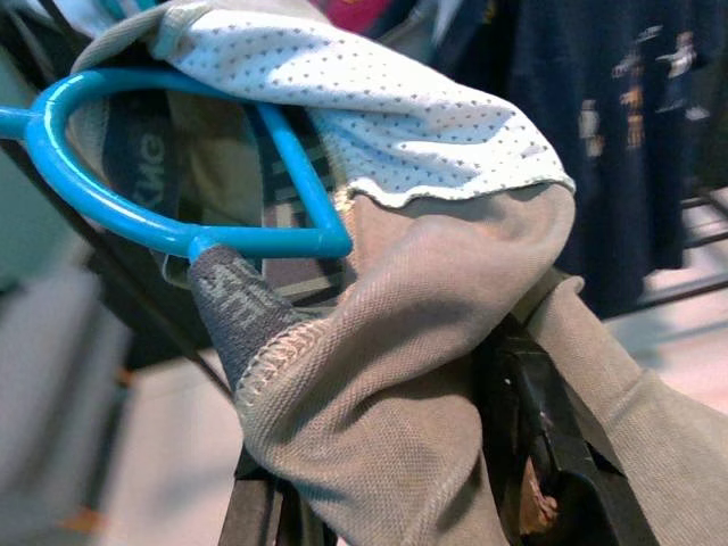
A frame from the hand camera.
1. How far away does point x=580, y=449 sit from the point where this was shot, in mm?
62 mm.
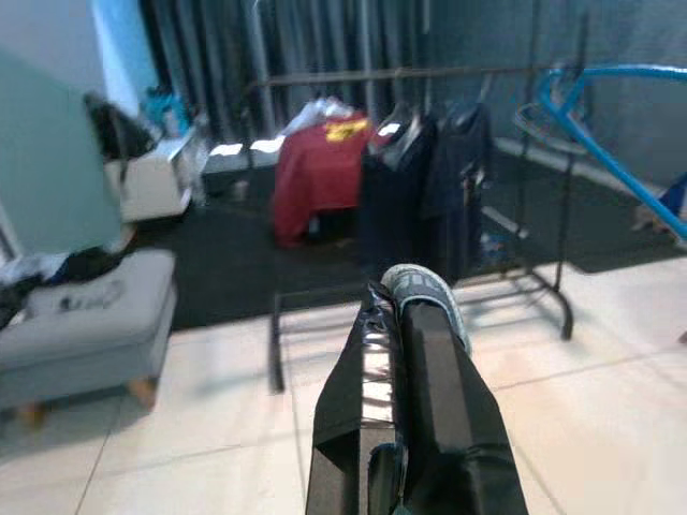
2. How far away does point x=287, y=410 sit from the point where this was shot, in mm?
1201 mm.
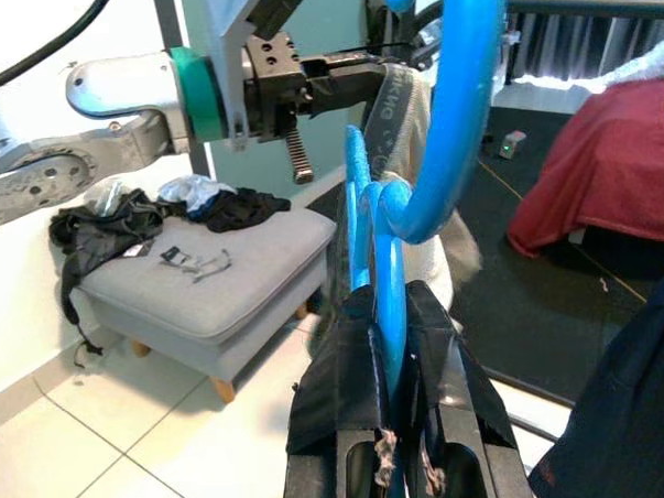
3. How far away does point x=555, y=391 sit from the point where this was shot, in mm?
1027 mm.
